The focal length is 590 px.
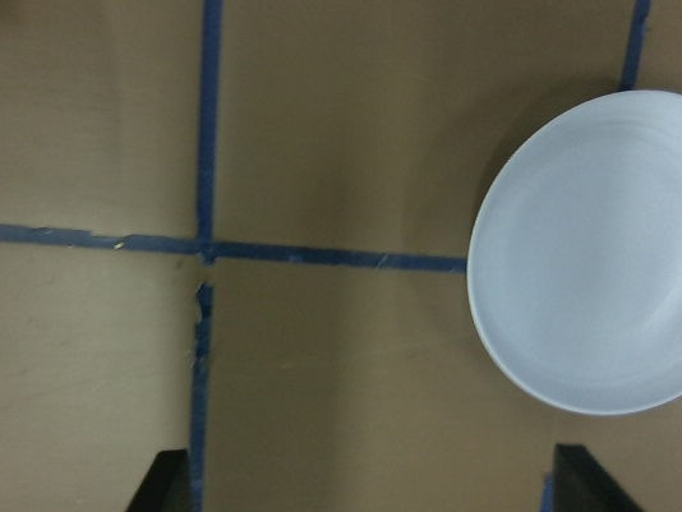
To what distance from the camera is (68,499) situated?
14.45 inches

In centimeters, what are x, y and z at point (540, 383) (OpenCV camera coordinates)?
(13.0, 8.3, 39.3)

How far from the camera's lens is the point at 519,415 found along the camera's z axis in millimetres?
405

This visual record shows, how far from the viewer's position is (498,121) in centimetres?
35.7

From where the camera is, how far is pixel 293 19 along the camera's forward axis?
326mm

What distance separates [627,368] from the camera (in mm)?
409

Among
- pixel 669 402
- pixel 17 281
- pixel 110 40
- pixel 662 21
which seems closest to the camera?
pixel 110 40

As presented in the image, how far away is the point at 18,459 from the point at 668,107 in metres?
0.46

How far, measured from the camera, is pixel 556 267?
383 millimetres

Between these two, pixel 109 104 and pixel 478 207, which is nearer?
pixel 109 104

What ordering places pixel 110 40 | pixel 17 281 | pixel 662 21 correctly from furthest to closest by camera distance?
1. pixel 662 21
2. pixel 17 281
3. pixel 110 40

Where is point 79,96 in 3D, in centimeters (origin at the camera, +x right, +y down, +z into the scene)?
(-14.2, -8.7, 31.7)

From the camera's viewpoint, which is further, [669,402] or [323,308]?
[669,402]

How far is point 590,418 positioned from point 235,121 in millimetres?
308

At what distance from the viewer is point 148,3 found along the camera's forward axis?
0.31m

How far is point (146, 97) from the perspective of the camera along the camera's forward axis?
32.3 cm

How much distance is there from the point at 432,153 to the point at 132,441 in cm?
25.5

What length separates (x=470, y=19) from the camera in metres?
0.34

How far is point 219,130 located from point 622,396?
31.7cm

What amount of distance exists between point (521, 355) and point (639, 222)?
113 millimetres

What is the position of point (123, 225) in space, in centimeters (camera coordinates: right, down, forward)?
(-12.5, -1.8, 33.6)

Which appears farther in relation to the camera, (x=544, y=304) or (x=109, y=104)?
(x=544, y=304)

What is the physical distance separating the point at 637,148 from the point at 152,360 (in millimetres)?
327
